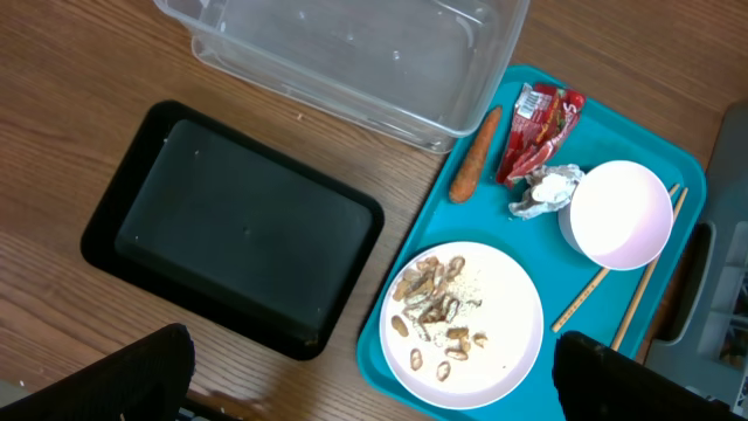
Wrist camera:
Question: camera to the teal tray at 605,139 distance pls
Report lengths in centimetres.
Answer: 46.1cm from the camera.

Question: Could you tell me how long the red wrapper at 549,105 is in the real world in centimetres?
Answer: It's about 11.7cm long.

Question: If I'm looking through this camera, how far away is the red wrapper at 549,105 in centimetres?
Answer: 43.7cm.

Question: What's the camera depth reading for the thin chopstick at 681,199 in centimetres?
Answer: About 46.3cm.

